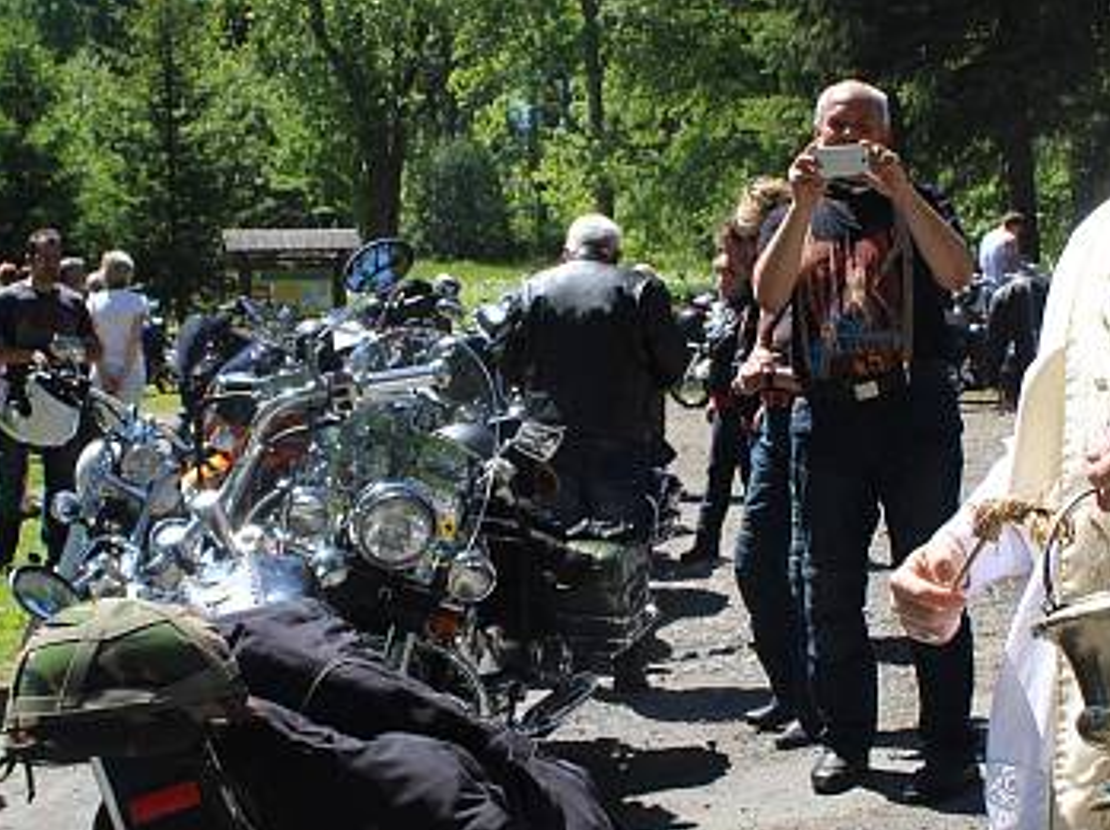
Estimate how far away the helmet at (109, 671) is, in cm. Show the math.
Edge pixels: (4, 714), (246, 687)
Actual size: about 35.0 cm
Apparent size = sqrt((246 - 4)^2 + (714 - 687)^2) = 244 px
Focal length: about 2160 px
Depth = focal length * actual size / apparent size = 2160 * 35.0 / 244 = 309.8 cm
